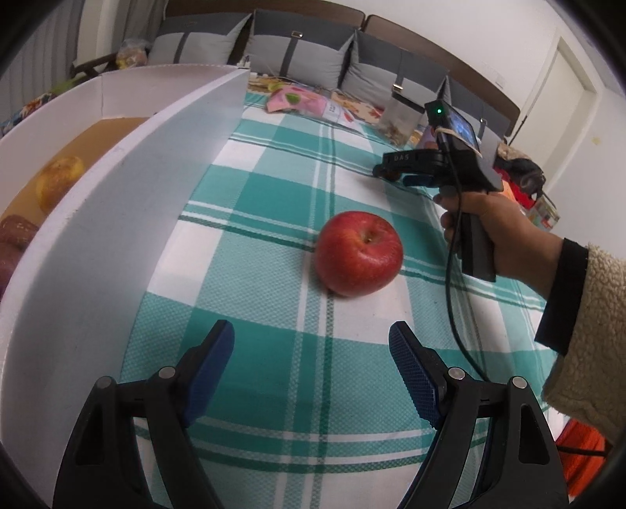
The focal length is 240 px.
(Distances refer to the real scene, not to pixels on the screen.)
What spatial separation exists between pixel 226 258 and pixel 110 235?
3.94 inches

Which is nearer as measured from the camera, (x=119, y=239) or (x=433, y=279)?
(x=119, y=239)

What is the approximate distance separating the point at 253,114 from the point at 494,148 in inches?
59.91

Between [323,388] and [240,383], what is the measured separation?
54mm

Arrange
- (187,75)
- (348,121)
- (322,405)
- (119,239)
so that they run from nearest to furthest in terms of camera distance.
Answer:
(119,239)
(322,405)
(187,75)
(348,121)

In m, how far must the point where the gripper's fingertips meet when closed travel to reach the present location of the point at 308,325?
0.043

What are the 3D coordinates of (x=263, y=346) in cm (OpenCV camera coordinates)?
(-3.1, 5.8, 15.2)

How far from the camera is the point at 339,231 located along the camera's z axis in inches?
6.54

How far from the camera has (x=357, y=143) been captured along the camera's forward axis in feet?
1.367

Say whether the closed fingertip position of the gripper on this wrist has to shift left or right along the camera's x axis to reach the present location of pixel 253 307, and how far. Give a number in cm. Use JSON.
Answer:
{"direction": "left", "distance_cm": 4.0}

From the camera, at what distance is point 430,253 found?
26.7cm

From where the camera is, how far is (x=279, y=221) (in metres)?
0.229

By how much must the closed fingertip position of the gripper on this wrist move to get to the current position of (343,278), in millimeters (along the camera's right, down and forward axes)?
(23, -21, 34)

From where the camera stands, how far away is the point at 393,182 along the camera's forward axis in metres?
0.351

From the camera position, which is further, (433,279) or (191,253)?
(433,279)

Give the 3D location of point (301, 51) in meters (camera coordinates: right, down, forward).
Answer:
(-0.045, -1.046, 0.880)

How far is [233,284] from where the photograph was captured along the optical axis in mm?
174

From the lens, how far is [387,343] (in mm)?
178

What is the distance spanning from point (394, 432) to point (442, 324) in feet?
0.382

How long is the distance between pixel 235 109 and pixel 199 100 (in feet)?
0.495

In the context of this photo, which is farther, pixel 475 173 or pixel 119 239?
pixel 475 173

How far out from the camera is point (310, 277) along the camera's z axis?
0.197 meters

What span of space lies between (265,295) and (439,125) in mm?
261

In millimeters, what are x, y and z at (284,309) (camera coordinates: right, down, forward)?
(-19, 37, 174)

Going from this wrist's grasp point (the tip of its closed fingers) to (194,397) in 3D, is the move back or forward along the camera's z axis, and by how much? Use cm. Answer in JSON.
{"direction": "back", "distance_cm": 6.5}

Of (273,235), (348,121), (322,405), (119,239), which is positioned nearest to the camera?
(119,239)

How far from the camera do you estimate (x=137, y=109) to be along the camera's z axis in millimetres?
284
